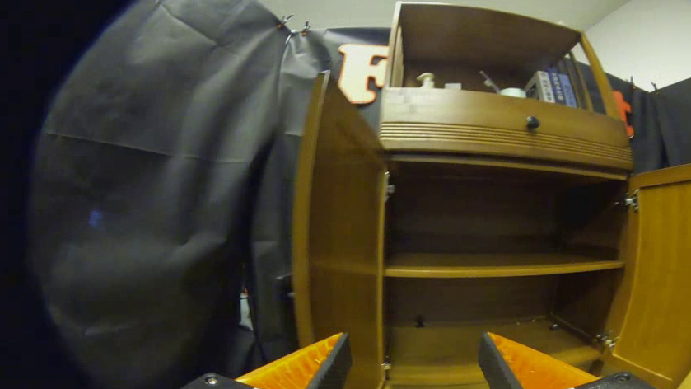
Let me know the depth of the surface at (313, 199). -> The camera sees the surface at (313, 199) at a depth of 182 millimetres.
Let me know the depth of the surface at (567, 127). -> The camera sees the surface at (567, 127) at a depth of 343 millimetres.
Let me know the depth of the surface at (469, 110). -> The camera sees the surface at (469, 110) at a depth of 393 millimetres.
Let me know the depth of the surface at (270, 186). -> The camera sees the surface at (270, 186) at a depth of 727 millimetres.
